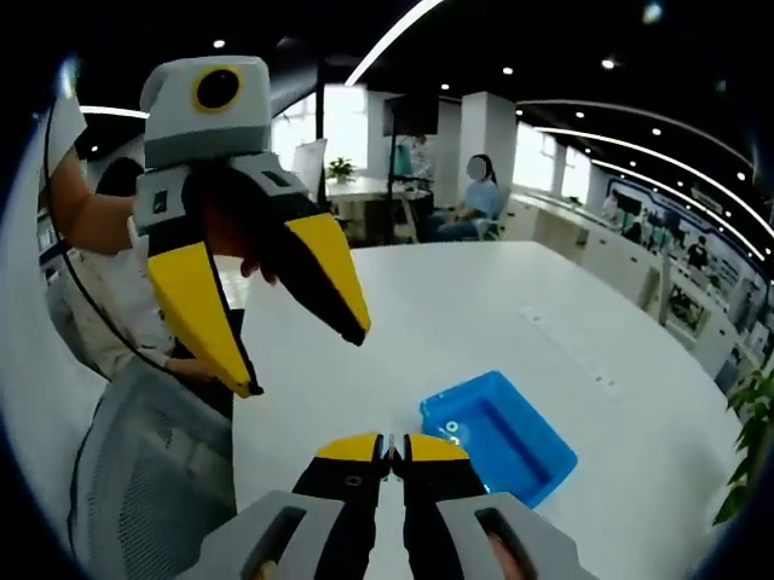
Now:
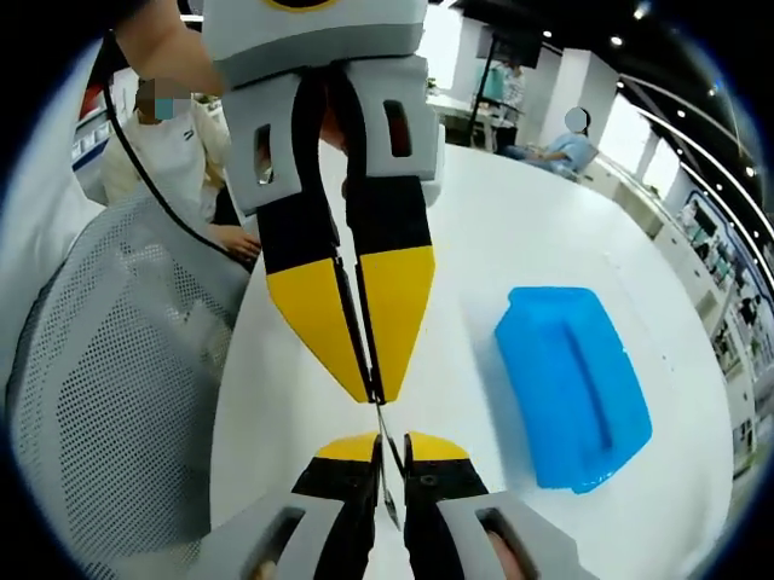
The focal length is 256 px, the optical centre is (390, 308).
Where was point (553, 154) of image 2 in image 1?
[468, 211]
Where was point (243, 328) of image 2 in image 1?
[239, 463]
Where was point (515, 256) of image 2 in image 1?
[433, 355]
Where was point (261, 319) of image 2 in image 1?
[251, 455]
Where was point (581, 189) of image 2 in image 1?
[495, 246]
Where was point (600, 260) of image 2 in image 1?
[517, 320]
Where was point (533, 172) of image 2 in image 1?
[447, 247]
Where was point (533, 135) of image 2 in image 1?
[450, 194]
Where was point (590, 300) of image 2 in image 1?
[497, 379]
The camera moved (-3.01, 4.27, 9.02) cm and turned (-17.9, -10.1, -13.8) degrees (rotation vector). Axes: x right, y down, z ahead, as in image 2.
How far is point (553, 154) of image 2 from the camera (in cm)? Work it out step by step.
In image 1: (468, 211)
Lens distortion: too large to triangulate
Estimated depth ≈ 148.1 cm
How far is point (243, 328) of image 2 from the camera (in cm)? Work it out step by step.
In image 1: (239, 463)
Lens distortion: too large to triangulate
Estimated depth ≈ 20.3 cm
